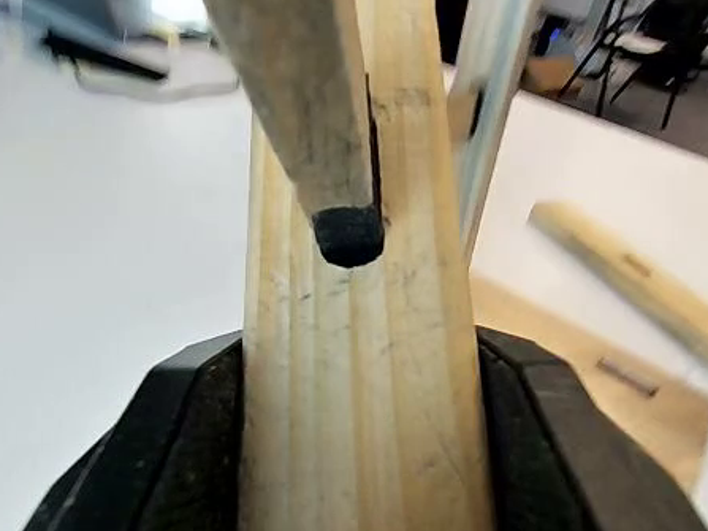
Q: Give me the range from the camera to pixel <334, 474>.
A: Pixel <334, 474> sits about 7.3 cm away.
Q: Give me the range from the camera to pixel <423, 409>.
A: Pixel <423, 409> sits about 7.5 cm away.
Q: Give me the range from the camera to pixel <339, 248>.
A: Pixel <339, 248> sits about 8.3 cm away.
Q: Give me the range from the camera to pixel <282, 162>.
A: Pixel <282, 162> sits about 6.7 cm away.
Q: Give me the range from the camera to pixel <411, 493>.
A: Pixel <411, 493> sits about 7.1 cm away.
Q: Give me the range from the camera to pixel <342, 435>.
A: Pixel <342, 435> sits about 7.5 cm away.
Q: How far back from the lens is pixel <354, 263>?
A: Estimated at 8.5 cm.
